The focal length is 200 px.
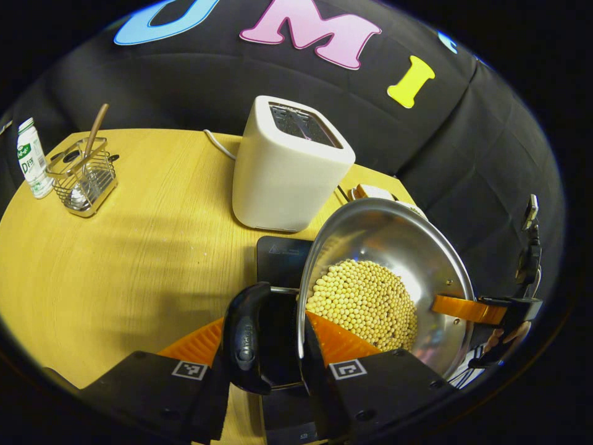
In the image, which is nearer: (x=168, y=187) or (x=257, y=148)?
(x=257, y=148)

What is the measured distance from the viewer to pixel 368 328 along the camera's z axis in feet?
0.60

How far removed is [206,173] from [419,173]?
65.7 cm

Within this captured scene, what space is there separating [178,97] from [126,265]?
0.46m

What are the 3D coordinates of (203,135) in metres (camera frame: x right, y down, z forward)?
(-0.224, -0.250, 0.410)

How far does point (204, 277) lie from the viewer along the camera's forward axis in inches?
8.33

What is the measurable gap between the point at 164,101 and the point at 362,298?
62.5cm

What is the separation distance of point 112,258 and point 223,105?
1.510ft

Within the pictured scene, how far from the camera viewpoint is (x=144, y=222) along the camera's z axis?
21.9 centimetres

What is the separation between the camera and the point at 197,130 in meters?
0.43

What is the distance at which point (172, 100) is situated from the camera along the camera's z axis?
0.34 m

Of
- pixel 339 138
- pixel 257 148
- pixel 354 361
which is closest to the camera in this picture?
pixel 354 361

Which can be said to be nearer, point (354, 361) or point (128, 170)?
point (354, 361)

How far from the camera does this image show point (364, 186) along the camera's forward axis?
40.8cm

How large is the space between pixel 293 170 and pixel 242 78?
387 millimetres

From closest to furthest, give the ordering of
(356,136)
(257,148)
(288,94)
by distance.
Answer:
(257,148) → (288,94) → (356,136)

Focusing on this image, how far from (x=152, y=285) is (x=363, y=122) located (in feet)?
2.16

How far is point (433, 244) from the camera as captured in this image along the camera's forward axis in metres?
0.23

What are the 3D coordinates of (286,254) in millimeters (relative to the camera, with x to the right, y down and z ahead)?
(-10, 41, 223)

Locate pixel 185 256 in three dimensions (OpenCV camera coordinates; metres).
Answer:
(-0.138, 0.048, 0.217)

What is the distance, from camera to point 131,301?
5.87 inches

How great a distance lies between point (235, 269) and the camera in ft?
0.78
